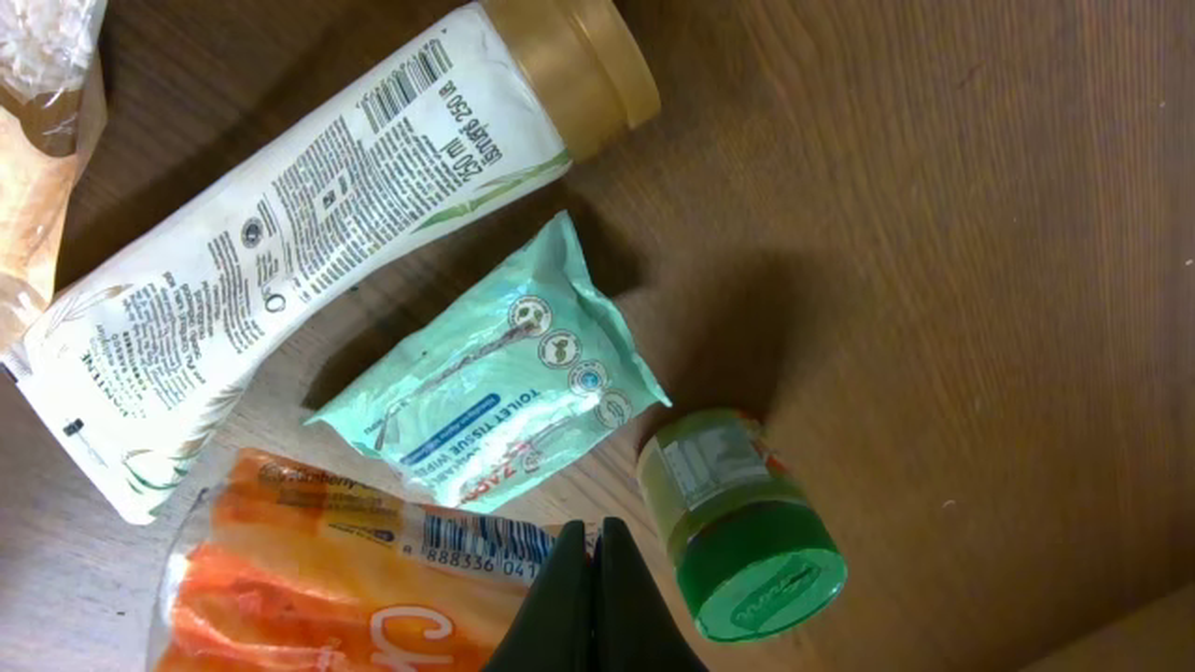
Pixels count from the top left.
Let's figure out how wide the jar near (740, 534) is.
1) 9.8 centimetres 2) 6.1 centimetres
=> 2
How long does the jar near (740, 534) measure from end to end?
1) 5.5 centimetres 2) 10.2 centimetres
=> 2
